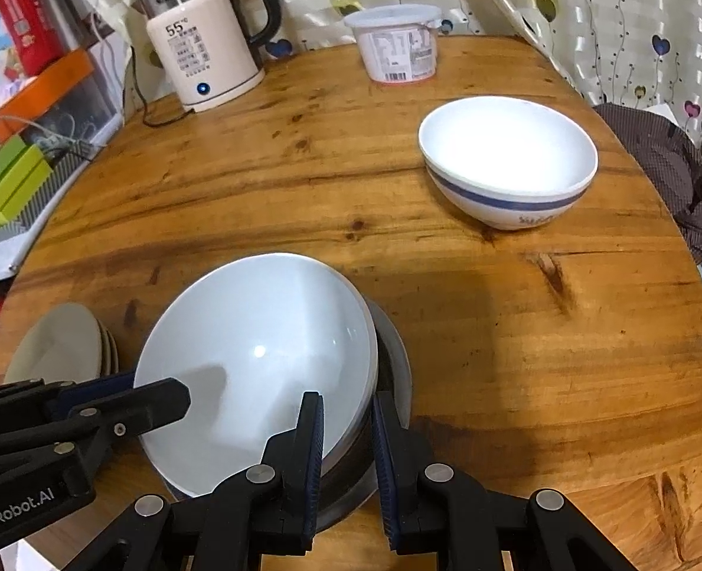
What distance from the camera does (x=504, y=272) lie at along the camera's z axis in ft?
0.688

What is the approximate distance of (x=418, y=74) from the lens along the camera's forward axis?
37.6 cm

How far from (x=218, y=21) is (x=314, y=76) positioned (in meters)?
0.168

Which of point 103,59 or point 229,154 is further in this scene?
point 103,59

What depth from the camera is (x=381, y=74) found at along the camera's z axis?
38.4cm

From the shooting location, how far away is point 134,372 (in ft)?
0.489

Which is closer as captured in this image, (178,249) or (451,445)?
(451,445)

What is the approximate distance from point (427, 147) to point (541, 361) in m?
0.137

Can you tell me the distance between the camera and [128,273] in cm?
28.8

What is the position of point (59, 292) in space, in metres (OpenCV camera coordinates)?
(-0.319, 0.002, 0.305)

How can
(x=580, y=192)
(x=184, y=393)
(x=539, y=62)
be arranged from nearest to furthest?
(x=184, y=393), (x=580, y=192), (x=539, y=62)

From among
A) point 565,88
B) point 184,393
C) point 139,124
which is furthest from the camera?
point 139,124

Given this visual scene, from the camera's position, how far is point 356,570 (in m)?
0.130

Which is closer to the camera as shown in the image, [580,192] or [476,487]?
[476,487]

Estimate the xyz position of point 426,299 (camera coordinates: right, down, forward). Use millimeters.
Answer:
(44, 8, 210)

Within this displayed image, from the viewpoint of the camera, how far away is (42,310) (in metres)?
0.297

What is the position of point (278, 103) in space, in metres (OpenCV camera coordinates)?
(-0.092, -0.237, 0.424)

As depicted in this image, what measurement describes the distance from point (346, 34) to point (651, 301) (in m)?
0.613

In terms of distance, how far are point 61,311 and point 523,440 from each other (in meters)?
0.340

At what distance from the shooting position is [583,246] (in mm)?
208

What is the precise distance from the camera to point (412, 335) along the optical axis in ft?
0.650

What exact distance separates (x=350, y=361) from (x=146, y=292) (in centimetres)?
20.6

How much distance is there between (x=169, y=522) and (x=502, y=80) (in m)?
0.487
